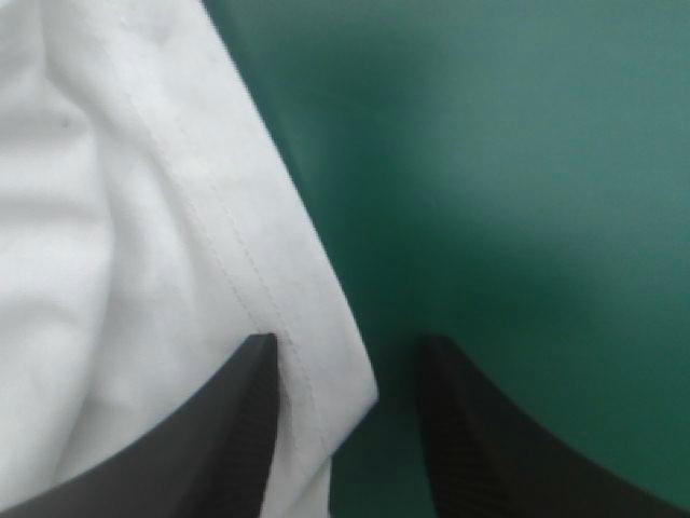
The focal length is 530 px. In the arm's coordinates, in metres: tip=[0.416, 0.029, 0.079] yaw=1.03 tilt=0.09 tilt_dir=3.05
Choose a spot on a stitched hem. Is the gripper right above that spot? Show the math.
Stitched hem: at (313, 355)
Spot straight below the gripper: (349, 374)
Gap right in the picture ≈ -0.009 m
Gap up in the picture ≈ 0.007 m
Picture right, in the arm's axes = (cos(yaw), sin(yaw)) = (cos(1.03), sin(1.03)) = (0.515, 0.857)
Picture up, in the arm's axes = (-sin(yaw), cos(yaw)) = (-0.857, 0.515)
Move = gap right · picture right + gap up · picture up = -0.009 · (0.515, 0.857) + 0.007 · (-0.857, 0.515) = (-0.011, -0.004) m
Target = tip + move = (0.416, 0.029) + (-0.011, -0.004) = (0.405, 0.025) m
Length of the move = √((-0.011)² + (-0.004)²) = 0.012 m
Lined up (within 0.02 m)? 0.012 < 0.02, so yes
